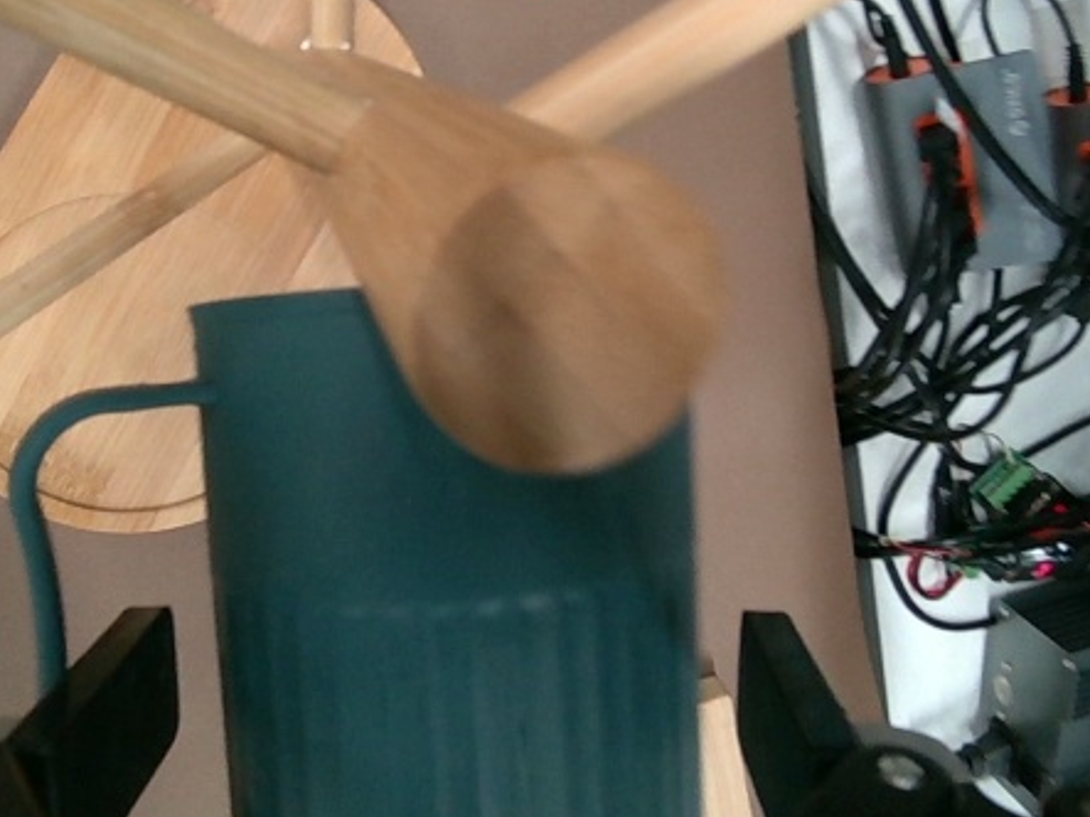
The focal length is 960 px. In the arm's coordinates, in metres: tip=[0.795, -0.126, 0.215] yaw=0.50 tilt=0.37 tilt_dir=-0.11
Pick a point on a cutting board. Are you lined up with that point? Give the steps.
Cutting board: pixel (97, 136)
Spot straight below the gripper: (314, 314)
Error right in the image ≈ -0.065 m
Error up in the image ≈ 0.072 m
Image right, in the arm's axes = (cos(yaw), sin(yaw)) = (cos(0.50), sin(0.50)) = (0.878, 0.479)
Image up, in the arm's axes = (-sin(yaw), cos(yaw)) = (-0.479, 0.878)
Move = error right * image right + error up * image up = -0.065 * (0.878, 0.479) + 0.072 * (-0.479, 0.878) = (-0.092, 0.032) m
Goal = tip + move = (0.795, -0.126) + (-0.092, 0.032) = (0.703, -0.094) m
Length of the move = sqrt((-0.092)^2 + 0.032^2) = 0.097 m
Lined up (within 0.02 m)? 0.097 >= 0.02, so no
